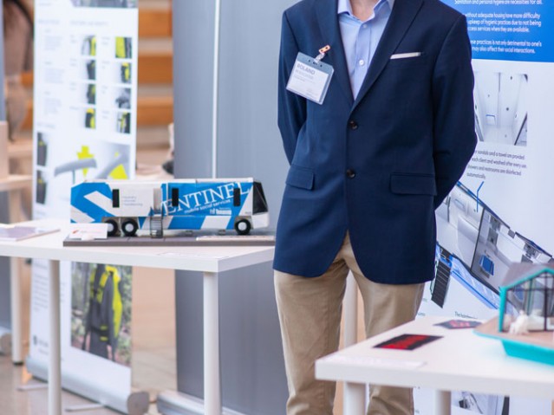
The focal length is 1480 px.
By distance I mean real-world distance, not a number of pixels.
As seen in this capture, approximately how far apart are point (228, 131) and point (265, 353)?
2.66 feet

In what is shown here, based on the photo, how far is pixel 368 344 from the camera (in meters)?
2.78

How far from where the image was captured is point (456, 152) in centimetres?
354

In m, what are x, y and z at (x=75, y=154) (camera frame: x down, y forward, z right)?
(-0.22, 6.01, -0.82)

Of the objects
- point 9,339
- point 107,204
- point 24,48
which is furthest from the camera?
point 24,48

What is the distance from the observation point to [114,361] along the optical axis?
5.81 m

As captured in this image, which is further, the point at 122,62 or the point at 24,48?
the point at 24,48

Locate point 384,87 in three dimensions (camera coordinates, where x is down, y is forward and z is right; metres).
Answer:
(-0.28, 3.42, 0.25)

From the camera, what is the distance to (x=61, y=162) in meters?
6.13

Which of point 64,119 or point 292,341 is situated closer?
point 292,341

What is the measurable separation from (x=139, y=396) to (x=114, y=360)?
21cm

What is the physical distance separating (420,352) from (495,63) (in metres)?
1.49

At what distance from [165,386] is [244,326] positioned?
107cm

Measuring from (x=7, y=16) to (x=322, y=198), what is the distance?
7.12 meters

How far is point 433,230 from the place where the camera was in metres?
3.60

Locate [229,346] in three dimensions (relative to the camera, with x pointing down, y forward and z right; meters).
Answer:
(0.51, 5.43, -0.18)

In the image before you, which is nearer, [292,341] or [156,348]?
[292,341]

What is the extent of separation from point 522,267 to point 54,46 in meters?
3.75

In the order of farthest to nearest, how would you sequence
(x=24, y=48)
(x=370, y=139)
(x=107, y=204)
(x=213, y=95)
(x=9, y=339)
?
(x=24, y=48) → (x=9, y=339) → (x=213, y=95) → (x=107, y=204) → (x=370, y=139)

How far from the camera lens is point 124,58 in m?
5.56

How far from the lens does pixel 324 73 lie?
352cm

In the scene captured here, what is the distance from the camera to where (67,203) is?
6.14 m

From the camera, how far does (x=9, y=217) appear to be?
7166 millimetres
